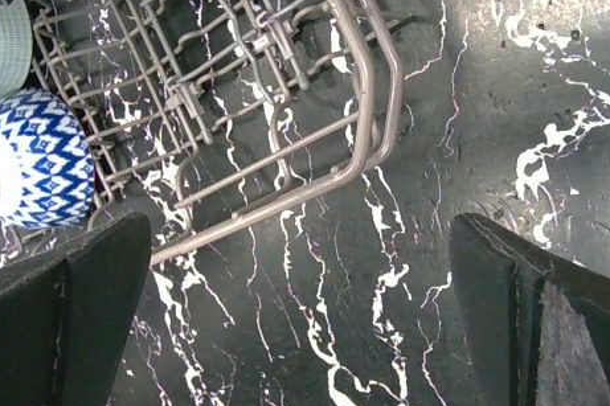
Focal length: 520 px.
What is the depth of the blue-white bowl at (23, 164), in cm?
39.0
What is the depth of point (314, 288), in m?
0.35
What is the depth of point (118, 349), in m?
0.13
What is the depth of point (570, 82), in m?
0.25
